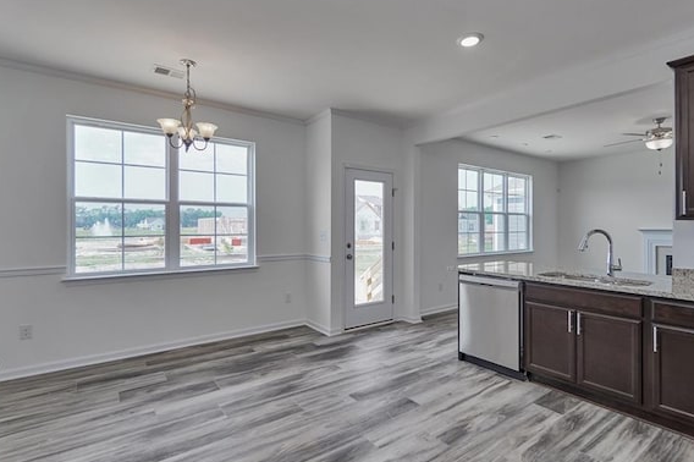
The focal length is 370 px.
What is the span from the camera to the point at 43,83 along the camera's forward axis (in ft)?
11.4

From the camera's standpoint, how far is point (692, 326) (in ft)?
7.39

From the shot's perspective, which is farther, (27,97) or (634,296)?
(27,97)

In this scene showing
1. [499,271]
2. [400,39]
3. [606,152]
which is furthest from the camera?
[606,152]

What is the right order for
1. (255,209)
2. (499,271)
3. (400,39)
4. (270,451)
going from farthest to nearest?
(255,209), (499,271), (400,39), (270,451)

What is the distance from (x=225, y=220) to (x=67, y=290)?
1.64 m

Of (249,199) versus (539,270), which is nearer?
(539,270)

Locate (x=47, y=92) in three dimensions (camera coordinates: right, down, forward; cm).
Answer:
(-276, -128, 348)

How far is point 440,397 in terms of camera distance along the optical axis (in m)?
2.92

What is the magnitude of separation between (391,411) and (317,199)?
282 centimetres

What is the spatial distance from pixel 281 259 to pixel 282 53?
2625mm

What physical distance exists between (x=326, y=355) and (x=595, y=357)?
2.40 metres

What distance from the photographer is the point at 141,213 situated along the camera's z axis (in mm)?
3983

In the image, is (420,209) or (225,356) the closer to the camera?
(225,356)

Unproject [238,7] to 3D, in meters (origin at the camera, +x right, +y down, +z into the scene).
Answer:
(-0.71, -1.46, 2.41)

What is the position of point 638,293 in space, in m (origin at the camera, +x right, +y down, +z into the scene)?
(1.99, 0.43, 2.47)

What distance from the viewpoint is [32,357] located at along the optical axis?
3453 millimetres

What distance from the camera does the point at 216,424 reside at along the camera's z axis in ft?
8.54

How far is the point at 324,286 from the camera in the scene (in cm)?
473

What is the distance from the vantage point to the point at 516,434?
239 cm

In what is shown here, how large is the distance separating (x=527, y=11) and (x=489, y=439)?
279cm

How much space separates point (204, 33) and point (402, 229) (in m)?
3.43

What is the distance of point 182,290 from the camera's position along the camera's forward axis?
420 centimetres
